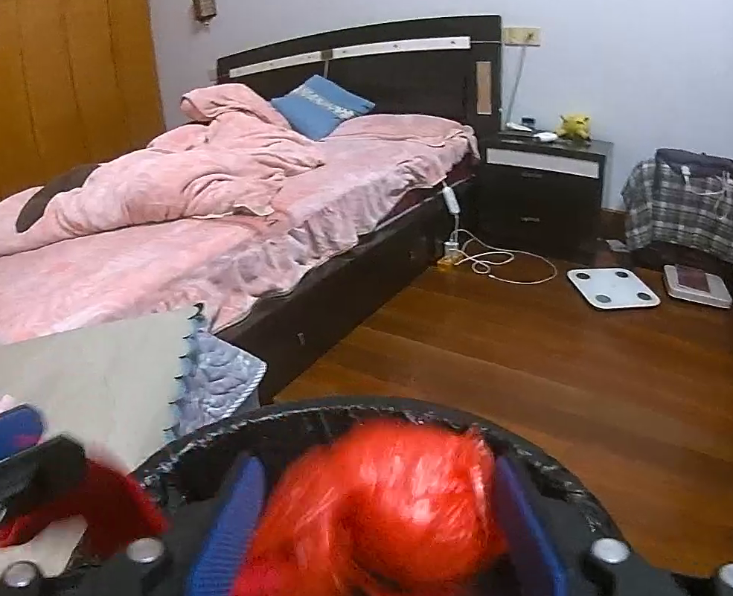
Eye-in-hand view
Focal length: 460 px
Operator: Camera distance of the spot at pixel (592, 312)? In cm, please.
Robot: 139 centimeters.
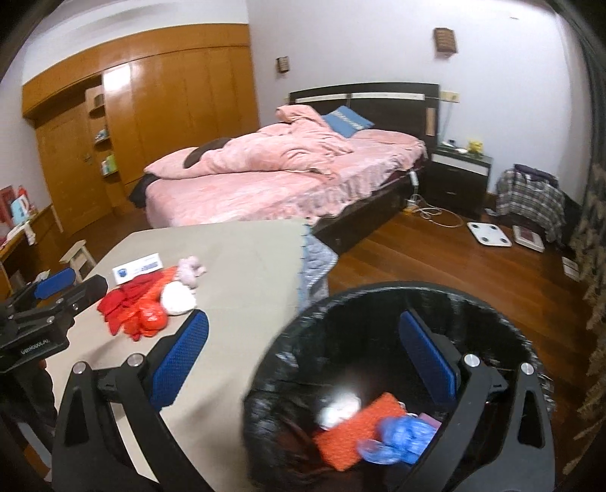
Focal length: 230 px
Operator: Camera distance of the spot at pixel (501, 235)? In cm, please.
Robot: 121 centimeters.
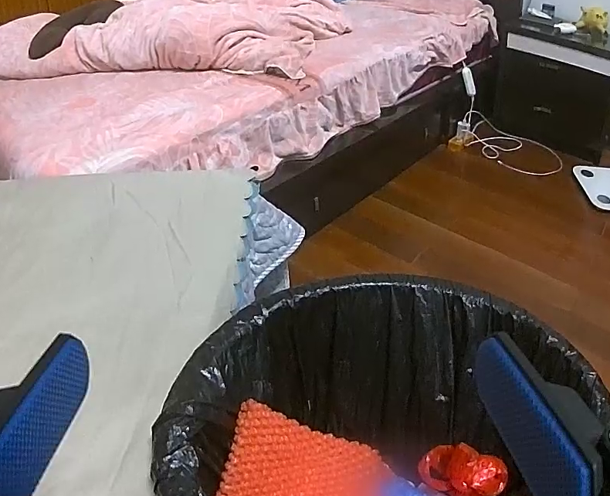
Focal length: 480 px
Operator: Camera distance of the spot at pixel (381, 478)? In cm, please.
Robot: 38 centimeters.
